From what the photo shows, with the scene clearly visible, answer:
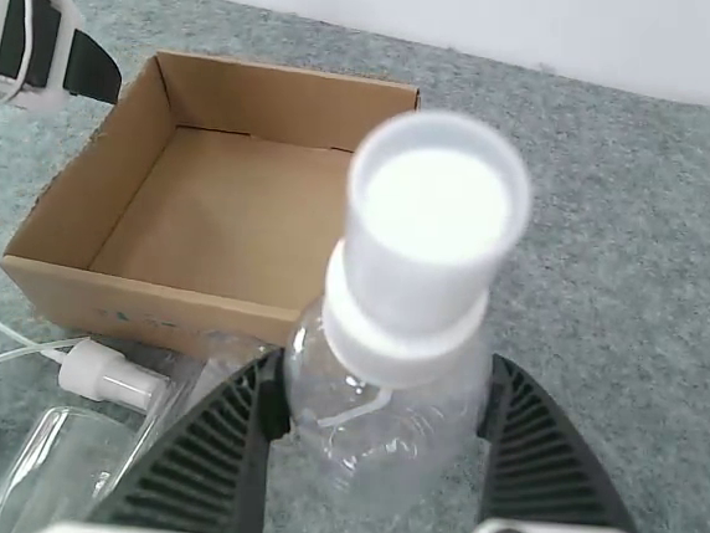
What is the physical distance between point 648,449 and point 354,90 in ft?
0.717

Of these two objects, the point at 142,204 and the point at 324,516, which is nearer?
the point at 324,516

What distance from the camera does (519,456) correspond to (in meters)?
0.095

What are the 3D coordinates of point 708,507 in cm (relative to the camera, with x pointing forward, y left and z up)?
(22.3, -14.3, -9.7)

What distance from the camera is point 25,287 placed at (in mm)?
242

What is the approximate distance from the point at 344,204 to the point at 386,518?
0.524ft

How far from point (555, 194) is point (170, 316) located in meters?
0.210

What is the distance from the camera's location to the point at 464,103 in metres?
0.345

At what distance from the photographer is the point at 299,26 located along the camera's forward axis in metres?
0.401

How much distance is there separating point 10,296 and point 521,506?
274mm

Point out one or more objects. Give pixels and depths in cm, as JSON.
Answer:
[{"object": "cardboard box", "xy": [150, 295], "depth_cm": 21.9}]

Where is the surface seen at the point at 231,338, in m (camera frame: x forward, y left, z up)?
(0.234, 0.051, -0.030)

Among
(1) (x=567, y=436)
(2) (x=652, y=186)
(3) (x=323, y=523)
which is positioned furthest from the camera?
(2) (x=652, y=186)

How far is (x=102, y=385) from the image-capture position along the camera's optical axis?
0.238 meters

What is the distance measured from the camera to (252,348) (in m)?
0.236

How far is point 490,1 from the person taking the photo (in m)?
0.361

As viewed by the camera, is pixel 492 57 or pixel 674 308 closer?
pixel 674 308

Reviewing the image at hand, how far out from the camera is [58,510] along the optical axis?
0.737ft
